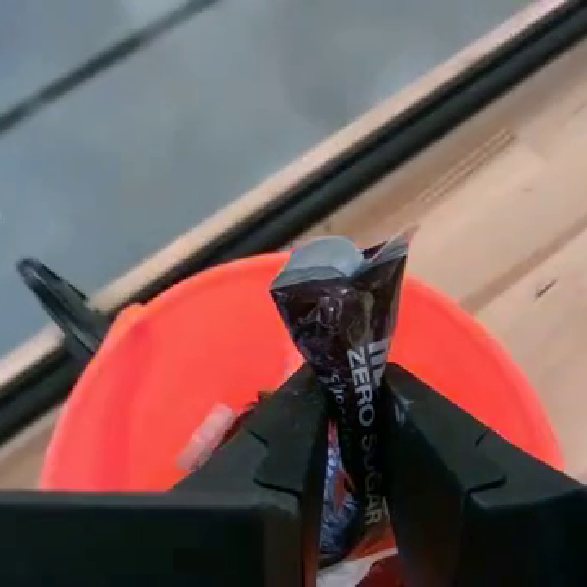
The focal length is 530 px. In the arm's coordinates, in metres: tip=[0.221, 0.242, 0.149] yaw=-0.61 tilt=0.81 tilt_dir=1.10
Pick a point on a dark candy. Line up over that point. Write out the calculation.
Dark candy: pixel (343, 326)
Going straight down, the gripper lands at: (355, 389)
Error right in the image: about 0.000 m
Error up in the image: about 0.001 m
Image right, in the arm's axes = (cos(yaw), sin(yaw)) = (cos(-0.61), sin(-0.61)) = (0.820, -0.573)
Image up, in the arm's axes = (-sin(yaw), cos(yaw)) = (0.573, 0.820)
Move = error right * image right + error up * image up = 0.000 * (0.820, -0.573) + 0.001 * (0.573, 0.820) = (0.001, 0.001) m
Target = tip + move = (0.221, 0.242) + (0.001, 0.001) = (0.222, 0.243) m
Distance to move = sqrt(0.001^2 + 0.001^2) = 0.001 m
Lined up before the move (within 0.02 m)? 0.001 < 0.02, so yes
